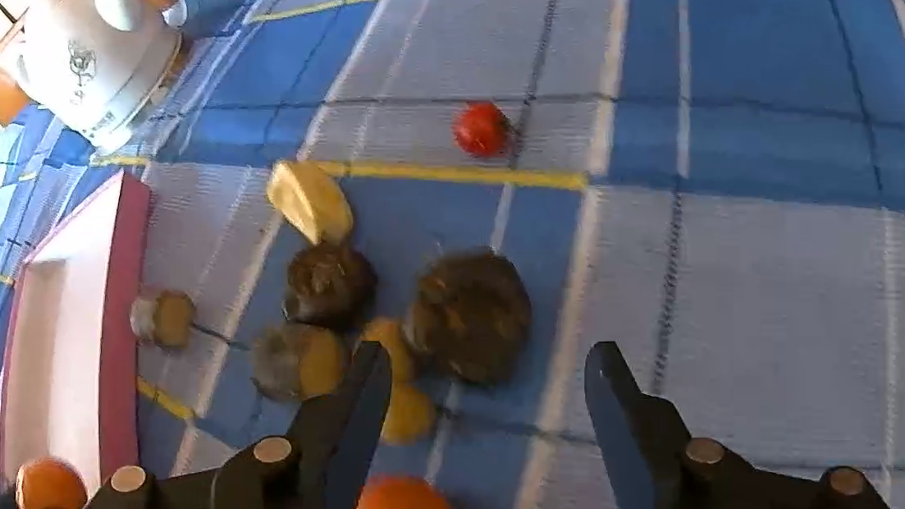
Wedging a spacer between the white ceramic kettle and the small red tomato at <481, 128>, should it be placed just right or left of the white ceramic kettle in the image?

right

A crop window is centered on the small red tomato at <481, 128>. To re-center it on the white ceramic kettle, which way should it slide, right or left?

left

